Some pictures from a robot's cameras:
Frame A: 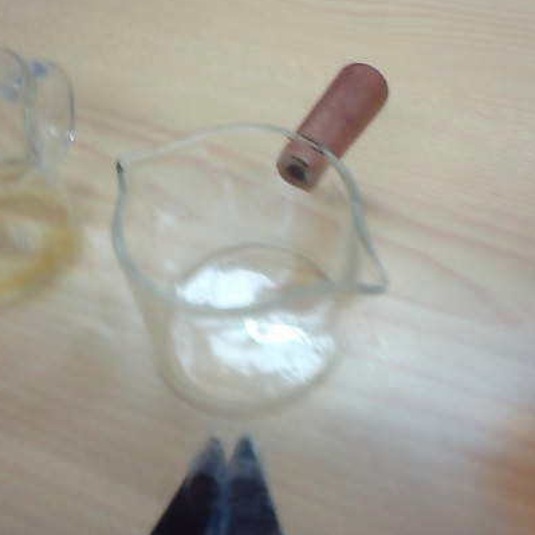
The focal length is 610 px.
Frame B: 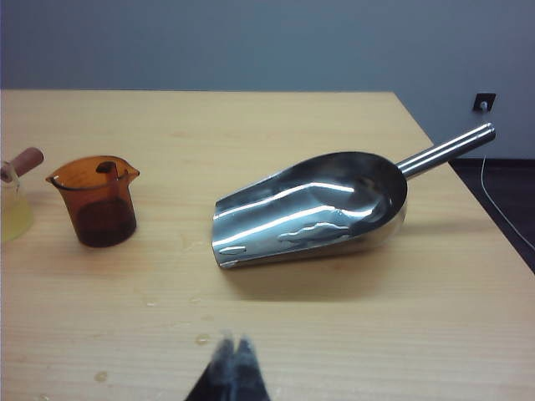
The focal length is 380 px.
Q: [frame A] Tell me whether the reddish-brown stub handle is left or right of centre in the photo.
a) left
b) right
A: b)
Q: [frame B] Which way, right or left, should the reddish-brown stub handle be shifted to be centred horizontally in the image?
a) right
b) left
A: a)
